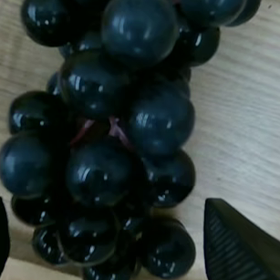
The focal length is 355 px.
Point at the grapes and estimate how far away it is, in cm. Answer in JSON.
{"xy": [116, 104], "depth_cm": 10.3}
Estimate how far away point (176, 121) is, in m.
0.099
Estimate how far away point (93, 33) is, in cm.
11.8
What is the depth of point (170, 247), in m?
0.128
